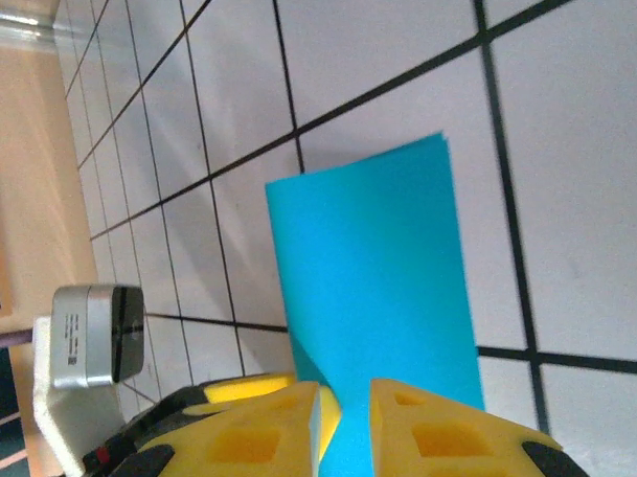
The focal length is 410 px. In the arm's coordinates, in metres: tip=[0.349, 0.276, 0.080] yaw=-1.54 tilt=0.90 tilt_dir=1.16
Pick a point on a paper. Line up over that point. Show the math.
Paper: at (377, 266)
Spot straight below the gripper: (497, 332)
Error right in the image ≈ -0.049 m
Error up in the image ≈ 0.018 m
Image right, in the arm's axes = (cos(yaw), sin(yaw)) = (cos(-1.54), sin(-1.54)) = (0.031, -1.000)
Image up, in the arm's axes = (-sin(yaw), cos(yaw)) = (1.000, 0.031)
Move = error right × image right + error up × image up = -0.049 × (0.031, -1.000) + 0.018 × (1.000, 0.031) = (0.016, 0.050) m
Target = tip + move = (0.349, 0.276) + (0.016, 0.050) = (0.365, 0.326) m
Length of the move = √(0.016² + 0.050²) = 0.052 m
Lined up to begin with (within 0.02 m)? 0.052 ≥ 0.02, so no
